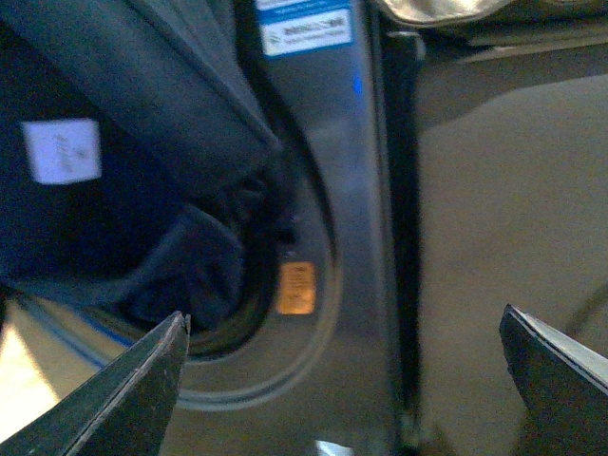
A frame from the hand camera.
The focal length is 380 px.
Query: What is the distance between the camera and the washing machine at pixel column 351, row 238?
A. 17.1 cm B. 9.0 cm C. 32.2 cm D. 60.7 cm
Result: C
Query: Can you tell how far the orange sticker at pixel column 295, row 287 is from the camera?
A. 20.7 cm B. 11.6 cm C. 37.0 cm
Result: C
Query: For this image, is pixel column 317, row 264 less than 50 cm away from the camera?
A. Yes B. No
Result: A
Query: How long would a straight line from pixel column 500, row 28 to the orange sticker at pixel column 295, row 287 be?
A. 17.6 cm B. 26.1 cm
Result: B
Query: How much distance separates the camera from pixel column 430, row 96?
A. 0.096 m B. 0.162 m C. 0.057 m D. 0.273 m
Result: D
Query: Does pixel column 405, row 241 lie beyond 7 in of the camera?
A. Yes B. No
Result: A
